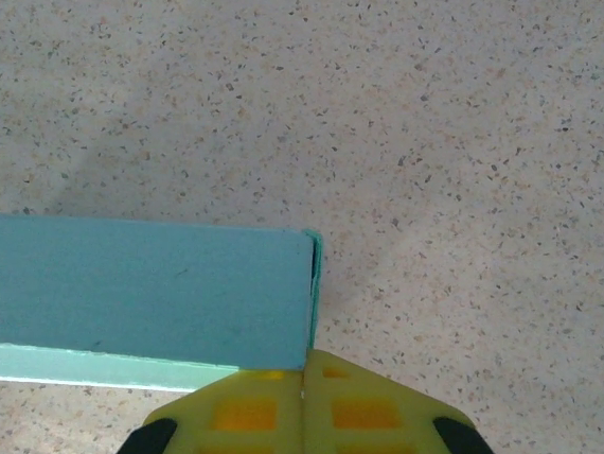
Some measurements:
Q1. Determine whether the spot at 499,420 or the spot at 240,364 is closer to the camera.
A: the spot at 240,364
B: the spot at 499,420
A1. A: the spot at 240,364

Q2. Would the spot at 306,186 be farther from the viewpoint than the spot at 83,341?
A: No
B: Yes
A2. B: Yes

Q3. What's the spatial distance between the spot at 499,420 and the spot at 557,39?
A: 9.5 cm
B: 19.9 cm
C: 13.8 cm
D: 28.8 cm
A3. B: 19.9 cm

